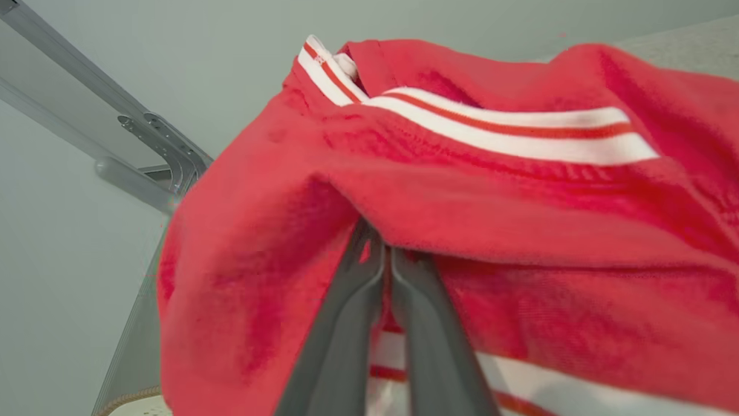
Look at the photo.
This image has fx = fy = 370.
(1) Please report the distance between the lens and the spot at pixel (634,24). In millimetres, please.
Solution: 425
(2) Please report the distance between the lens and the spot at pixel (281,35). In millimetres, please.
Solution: 510
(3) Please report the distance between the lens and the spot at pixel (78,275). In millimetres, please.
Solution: 580
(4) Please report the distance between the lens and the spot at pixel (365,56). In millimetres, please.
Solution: 189
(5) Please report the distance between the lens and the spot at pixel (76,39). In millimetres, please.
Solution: 557
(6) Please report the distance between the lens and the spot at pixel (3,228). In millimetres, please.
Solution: 501
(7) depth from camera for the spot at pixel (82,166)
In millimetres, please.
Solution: 599
